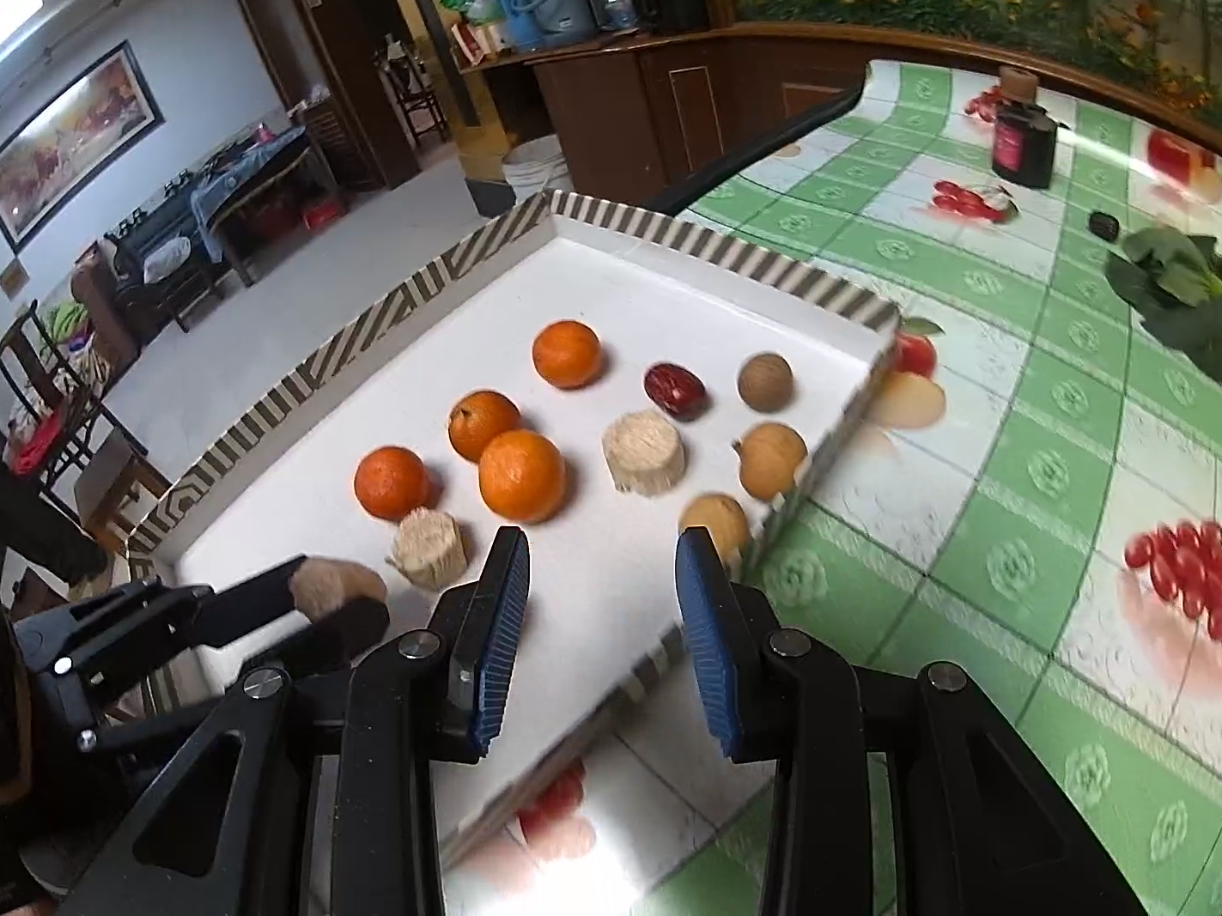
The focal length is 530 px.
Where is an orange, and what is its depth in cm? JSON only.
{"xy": [521, 476], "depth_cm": 18.7}
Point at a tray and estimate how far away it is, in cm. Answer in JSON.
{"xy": [718, 266], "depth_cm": 24.6}
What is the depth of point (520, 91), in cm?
174.3
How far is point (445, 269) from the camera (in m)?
0.286
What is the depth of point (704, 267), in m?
0.253
